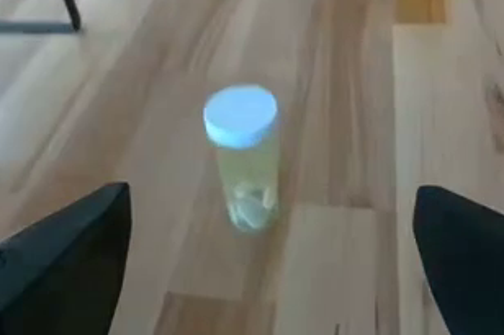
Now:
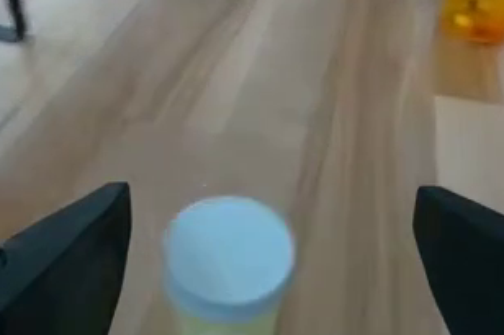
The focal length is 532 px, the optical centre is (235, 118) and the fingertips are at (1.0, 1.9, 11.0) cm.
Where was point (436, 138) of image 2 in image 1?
[393, 55]
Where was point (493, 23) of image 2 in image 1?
out of view
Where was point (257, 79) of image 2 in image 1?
[257, 33]
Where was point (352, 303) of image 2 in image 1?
[334, 163]
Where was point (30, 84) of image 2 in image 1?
[90, 63]
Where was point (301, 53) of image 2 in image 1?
[290, 8]
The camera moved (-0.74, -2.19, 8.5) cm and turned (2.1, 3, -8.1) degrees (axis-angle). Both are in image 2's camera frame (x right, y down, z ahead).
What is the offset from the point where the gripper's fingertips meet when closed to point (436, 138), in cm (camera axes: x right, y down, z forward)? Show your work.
In image 1: (393, 55)
Lens distortion: small
With the camera's turn undone = (393, 55) rotated by (-2.1, -3, 8.1) degrees = (369, 96)
Disparity in x = 369 − 436 = -67 px
Pixels from centre = 369 − 235 = 134 px
Depth = (focal length × move right − pixels from centre × move ahead) / disparity = (532 × (-0.74) − 134 × 8.5) / (-67) = (-393.68 − 1139) / (-67) = -1532.68 / (-67) = 22.9 cm
Right of the camera = (x − centre x) × depth / focal length = (436 − 235) × 22.9 / 532 = 8.7 cm
Down from the camera = (y − centre y) × depth / focal length = (138 − 118) × 22.9 / 532 = 0.9 cm
Offset = (right, down, depth) − fingertips = (8.7, 0.9, 22.9) − (1.0, 1.9, 11.0) = (7.7, -1.0, 11.9) cm
Would the fingertips close on that exact spot? no
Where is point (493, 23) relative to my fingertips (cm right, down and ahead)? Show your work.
In image 1: out of view, so can't triangulate
Estimated depth ≈ 28.0 cm
Right of the camera ≈ 13.7 cm
Down from the camera ≈ -5.1 cm
Offset = (right, down, depth) − fingertips = (13.7, -5.1, 28.0) − (1.0, 1.9, 11.0) = (12.7, -7.0, 17.0) cm
Would the fingertips close on that exact spot? no
